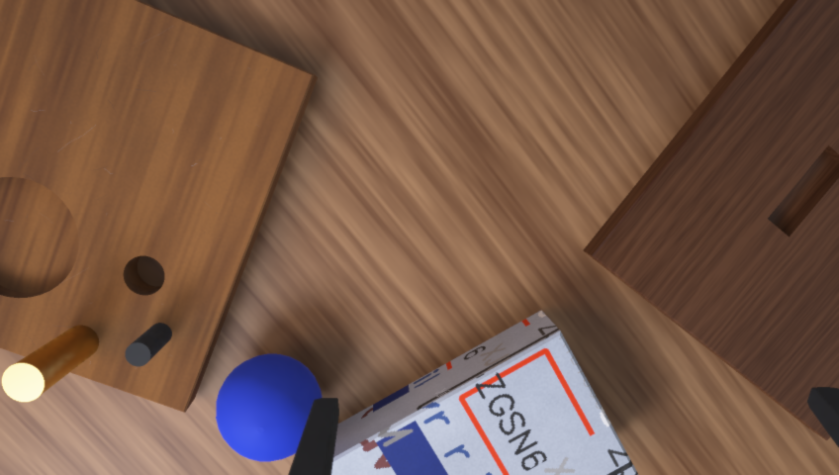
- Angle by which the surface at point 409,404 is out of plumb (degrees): 0 deg
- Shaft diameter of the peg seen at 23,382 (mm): 10 mm
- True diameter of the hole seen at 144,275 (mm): 12 mm
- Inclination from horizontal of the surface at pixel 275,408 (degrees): 25 deg
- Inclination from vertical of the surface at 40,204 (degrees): 90 deg
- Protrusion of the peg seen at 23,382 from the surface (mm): 32 mm
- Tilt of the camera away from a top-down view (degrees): 10 deg
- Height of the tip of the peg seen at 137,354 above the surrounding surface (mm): 18 mm
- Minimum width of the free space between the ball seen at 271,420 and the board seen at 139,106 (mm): 8 mm
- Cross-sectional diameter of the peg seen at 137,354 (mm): 7 mm
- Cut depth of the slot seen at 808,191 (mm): 5 mm
